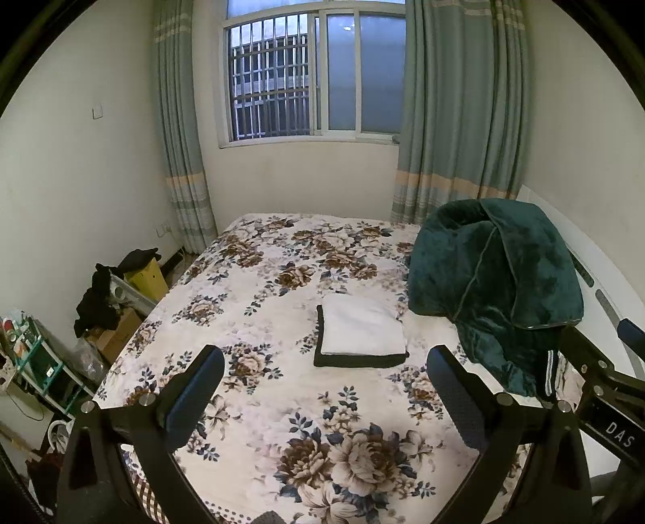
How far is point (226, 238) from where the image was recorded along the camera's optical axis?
1475 millimetres

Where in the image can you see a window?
(311, 71)

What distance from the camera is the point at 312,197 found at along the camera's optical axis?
71.95 inches

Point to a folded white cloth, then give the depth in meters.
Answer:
(360,331), 0.801 meters

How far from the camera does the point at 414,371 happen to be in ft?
2.466

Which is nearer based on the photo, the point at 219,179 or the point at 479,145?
the point at 479,145

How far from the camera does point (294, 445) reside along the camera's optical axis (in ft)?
1.837

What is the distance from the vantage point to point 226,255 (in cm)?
130.8

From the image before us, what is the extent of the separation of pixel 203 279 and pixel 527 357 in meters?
1.504

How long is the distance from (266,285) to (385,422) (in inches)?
29.75

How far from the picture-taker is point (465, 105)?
1.125 metres

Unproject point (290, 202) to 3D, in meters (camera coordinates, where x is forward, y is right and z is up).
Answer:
(1.888, -0.275, 0.560)

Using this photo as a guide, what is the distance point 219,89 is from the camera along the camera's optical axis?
57.46 inches

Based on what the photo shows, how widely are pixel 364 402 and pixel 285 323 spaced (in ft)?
1.375

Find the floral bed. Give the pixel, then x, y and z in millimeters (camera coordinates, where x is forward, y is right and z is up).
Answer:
(258,282), at (1114, -306, -45)

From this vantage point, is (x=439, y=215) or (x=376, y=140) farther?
(x=376, y=140)

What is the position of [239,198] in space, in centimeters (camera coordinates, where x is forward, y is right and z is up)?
(196.1, -73.1, 64.0)

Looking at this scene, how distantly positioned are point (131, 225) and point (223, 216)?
0.875 meters

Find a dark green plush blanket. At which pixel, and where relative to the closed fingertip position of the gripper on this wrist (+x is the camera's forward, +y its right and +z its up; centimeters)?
(496, 274), offset (71.0, 70.0, 3.0)

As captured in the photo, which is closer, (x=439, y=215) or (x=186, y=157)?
(x=439, y=215)

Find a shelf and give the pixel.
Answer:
(40, 362)

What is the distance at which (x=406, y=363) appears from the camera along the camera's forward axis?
0.779 m

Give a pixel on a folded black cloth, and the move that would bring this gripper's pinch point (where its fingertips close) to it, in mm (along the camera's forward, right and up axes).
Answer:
(359, 359), offset (641, 113, -249)
